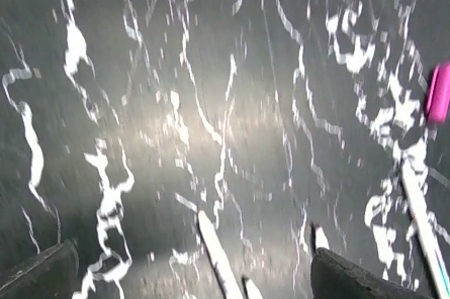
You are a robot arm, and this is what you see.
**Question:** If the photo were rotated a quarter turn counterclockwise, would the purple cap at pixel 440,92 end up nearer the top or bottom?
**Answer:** top

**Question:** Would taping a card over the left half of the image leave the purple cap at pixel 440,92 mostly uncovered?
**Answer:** yes

